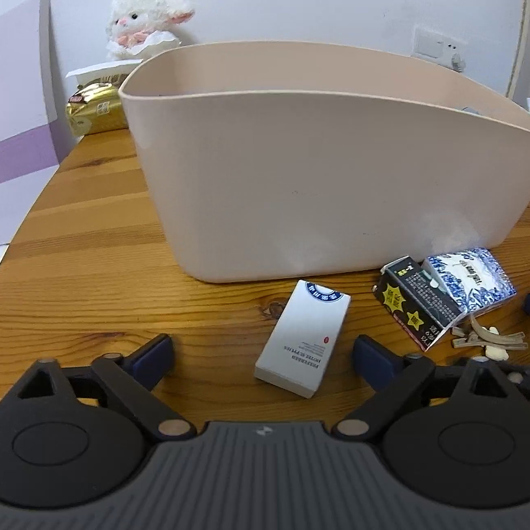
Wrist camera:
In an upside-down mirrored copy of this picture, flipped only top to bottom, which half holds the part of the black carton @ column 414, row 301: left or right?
Right
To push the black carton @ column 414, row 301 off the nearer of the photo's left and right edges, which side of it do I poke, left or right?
Left
